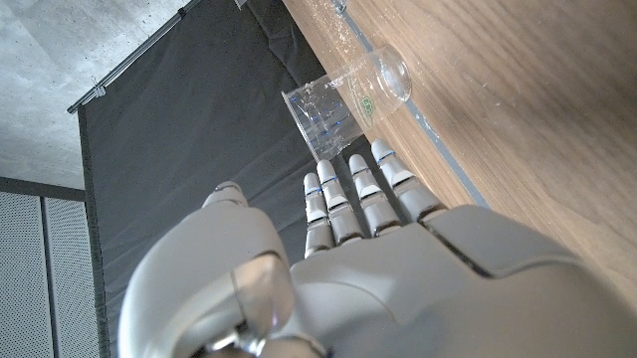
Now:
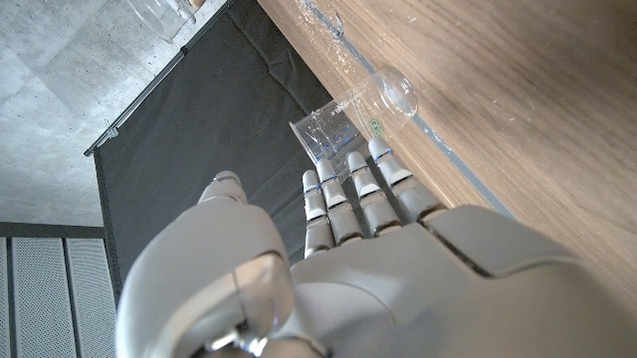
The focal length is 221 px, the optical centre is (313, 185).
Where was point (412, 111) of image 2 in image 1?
[406, 96]
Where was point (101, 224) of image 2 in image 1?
[82, 186]
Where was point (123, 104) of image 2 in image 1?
[113, 63]
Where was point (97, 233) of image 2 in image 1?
[77, 195]
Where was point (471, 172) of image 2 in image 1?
[455, 161]
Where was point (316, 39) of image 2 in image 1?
[318, 14]
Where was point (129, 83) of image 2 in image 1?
[121, 40]
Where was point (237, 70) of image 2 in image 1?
[236, 40]
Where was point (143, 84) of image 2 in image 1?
[136, 43]
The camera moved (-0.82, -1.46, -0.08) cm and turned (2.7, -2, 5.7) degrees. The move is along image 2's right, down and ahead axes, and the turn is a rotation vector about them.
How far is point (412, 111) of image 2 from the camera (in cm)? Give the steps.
Same point in image 1: (406, 96)
Lens distortion: small, but non-square pixels can throw off triangulation
Depth: about 24.7 cm
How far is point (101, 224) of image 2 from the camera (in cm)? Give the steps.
Same point in image 1: (82, 186)
Lens distortion: small
Without the rotation = (82, 186) rotated by (-2.7, 2, -5.7) degrees = (98, 218)
Parallax in y = 218 - 224 = -6 px, too small to triangulate
Depth: about 144.5 cm
